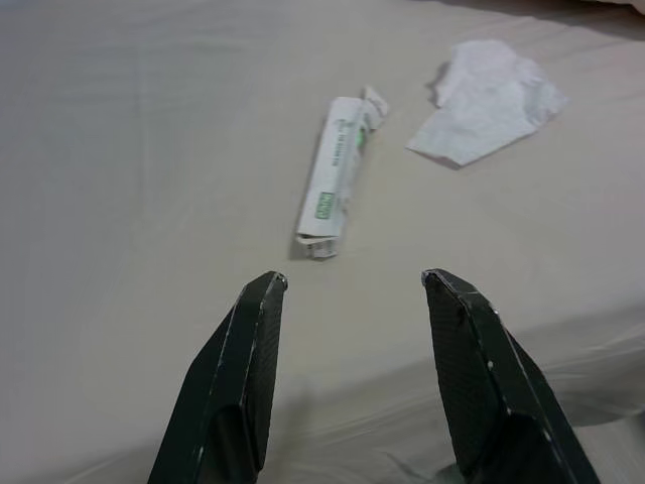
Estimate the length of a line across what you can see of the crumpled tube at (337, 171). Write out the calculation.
Physical span ≈ 3.3 cm
Endpoints: (313, 163), (355, 178)
Span in pixels = sqrt((355 - 313)^2 + (178 - 163)^2) = 45 px
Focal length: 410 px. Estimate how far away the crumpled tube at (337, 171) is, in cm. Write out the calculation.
Distance = focal length * physical span / span in pixels = 410 * 3.3 / 45 = 30.1 cm
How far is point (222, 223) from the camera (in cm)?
33.6
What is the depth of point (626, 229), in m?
0.274
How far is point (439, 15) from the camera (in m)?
0.423
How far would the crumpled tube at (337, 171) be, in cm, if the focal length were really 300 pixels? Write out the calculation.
Distance = focal length * physical span / span in pixels = 300 * 3.3 / 45 = 22.0 cm
